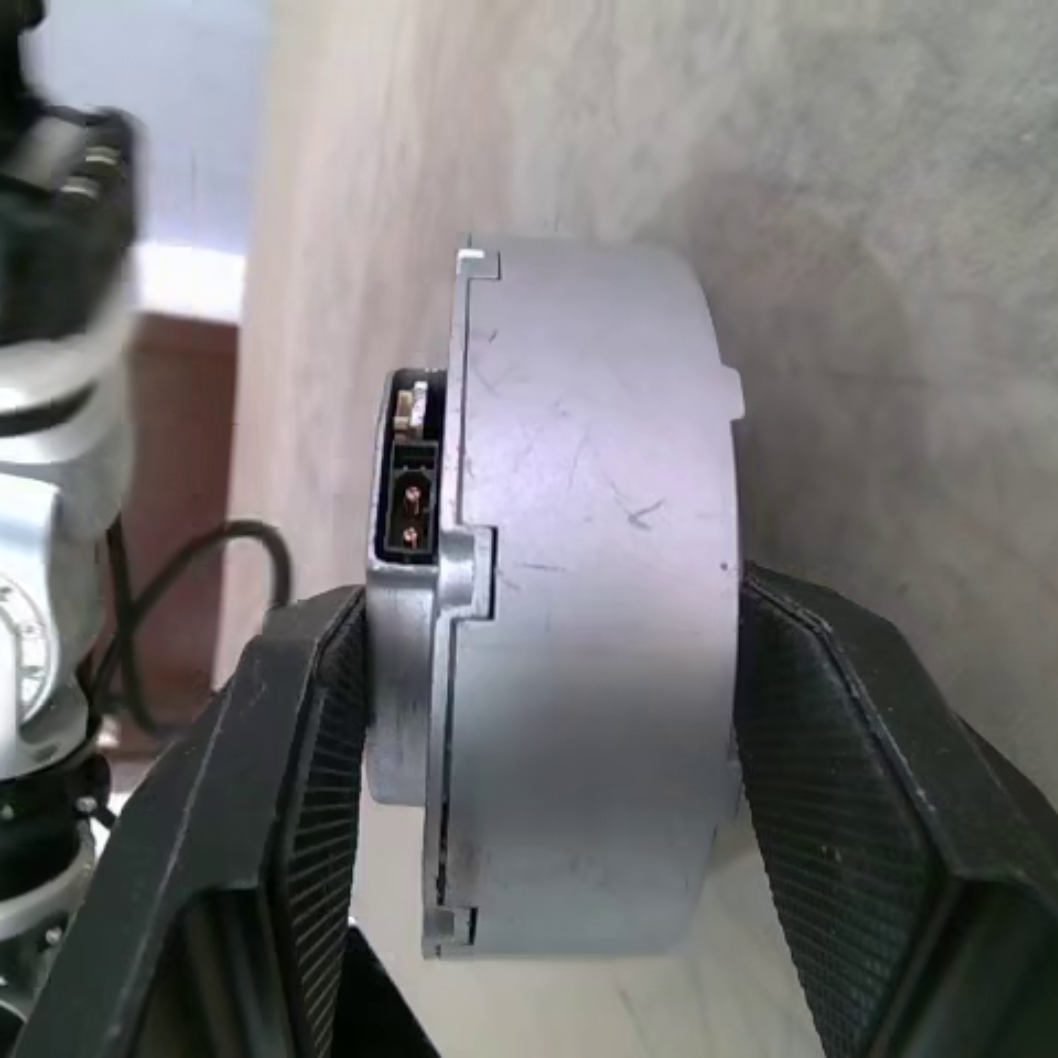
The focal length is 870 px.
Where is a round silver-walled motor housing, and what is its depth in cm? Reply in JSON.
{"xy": [554, 655], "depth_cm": 8.0}
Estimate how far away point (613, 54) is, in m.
0.169
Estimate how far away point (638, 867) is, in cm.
8.9
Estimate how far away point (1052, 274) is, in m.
0.086
